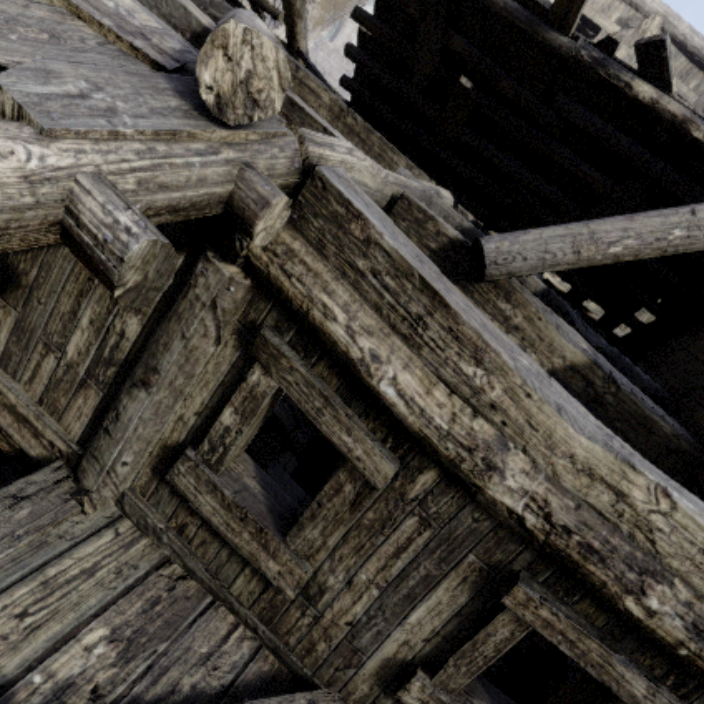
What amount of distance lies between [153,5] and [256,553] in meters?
5.86

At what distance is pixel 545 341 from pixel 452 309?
8.54ft

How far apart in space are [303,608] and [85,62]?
372 cm

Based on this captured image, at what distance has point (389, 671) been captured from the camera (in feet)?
12.5

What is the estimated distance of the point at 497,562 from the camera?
3455 millimetres

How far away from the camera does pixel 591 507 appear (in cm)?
318

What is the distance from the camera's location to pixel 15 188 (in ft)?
6.30

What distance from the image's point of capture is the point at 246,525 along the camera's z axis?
3.96m

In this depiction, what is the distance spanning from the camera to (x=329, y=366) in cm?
368

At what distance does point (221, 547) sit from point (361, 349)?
207 centimetres

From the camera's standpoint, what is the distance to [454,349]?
331 centimetres

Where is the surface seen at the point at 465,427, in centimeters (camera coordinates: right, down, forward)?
(71, 49, 330)

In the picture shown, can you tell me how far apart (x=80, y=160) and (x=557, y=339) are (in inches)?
181

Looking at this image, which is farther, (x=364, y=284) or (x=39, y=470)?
(x=39, y=470)

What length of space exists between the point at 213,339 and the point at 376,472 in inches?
58.9

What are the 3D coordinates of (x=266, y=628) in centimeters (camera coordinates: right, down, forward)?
(-69, 224, 410)

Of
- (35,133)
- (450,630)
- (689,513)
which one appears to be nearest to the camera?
(35,133)

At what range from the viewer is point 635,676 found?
3.15 meters

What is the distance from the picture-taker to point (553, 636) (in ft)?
10.7

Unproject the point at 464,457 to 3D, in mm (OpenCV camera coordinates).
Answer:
(707, 677, 3293)

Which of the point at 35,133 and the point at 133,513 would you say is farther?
the point at 133,513

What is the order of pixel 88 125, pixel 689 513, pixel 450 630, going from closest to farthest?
pixel 88 125, pixel 689 513, pixel 450 630

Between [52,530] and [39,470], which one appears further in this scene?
[39,470]
